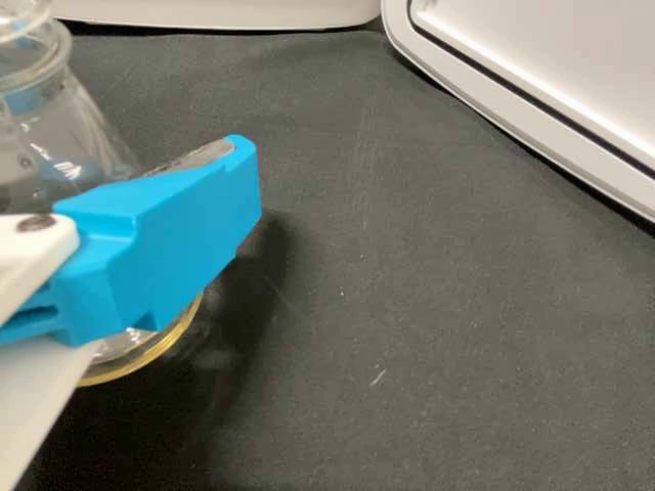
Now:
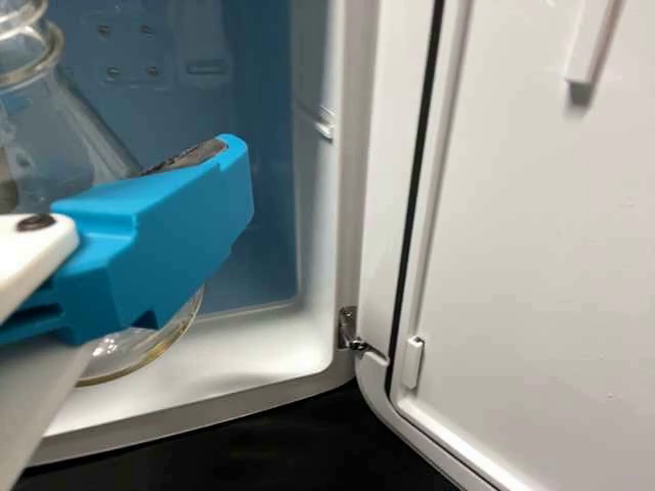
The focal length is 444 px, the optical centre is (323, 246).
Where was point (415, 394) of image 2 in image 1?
[435, 2]
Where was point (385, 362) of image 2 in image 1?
out of view
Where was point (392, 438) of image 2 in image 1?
[404, 64]
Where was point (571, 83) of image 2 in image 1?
out of view
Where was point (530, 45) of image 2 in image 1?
out of view
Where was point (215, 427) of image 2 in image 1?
[247, 32]
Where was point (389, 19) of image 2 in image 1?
out of view
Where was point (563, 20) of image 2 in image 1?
out of view
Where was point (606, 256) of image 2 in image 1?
out of view
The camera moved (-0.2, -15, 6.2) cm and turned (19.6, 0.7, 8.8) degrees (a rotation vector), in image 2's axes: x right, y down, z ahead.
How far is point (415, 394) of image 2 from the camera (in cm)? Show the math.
In image 1: (435, 2)
Lens distortion: small
Without the rotation = (435, 2) rotated by (-19.6, -0.7, -8.8) degrees = (393, 162)
Disparity in y = 162 - 394 = -232 px
Pixels from centre = 162 - 246 = -84 px
Depth = (focal length * move down - pixels from centre * move ahead) / disparity = (444 * (-15) - (-84) * 6.2) / (-232) = (-6660 - (-520.8)) / (-232) = -6139.2 / (-232) = 26.5 cm
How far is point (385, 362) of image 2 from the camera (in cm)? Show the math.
In image 1: out of view, so can't triangulate
Depth by eye: about 27.3 cm
